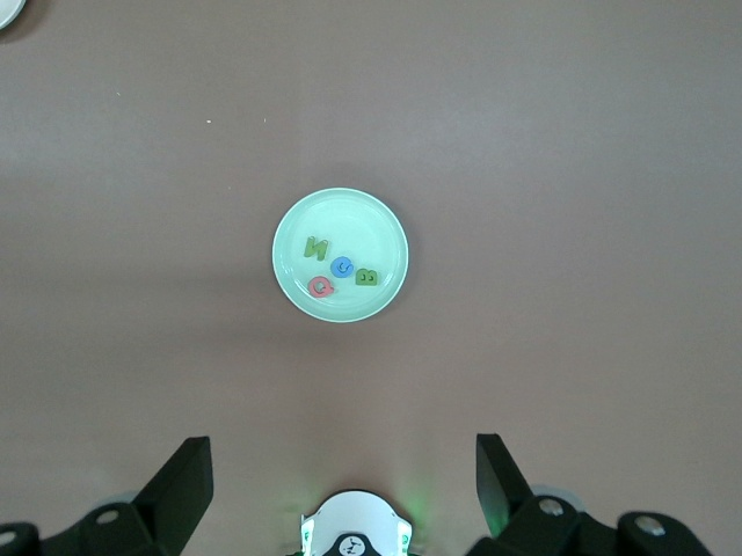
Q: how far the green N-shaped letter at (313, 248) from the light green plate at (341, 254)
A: 43 millimeters
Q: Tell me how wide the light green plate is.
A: 197 millimeters
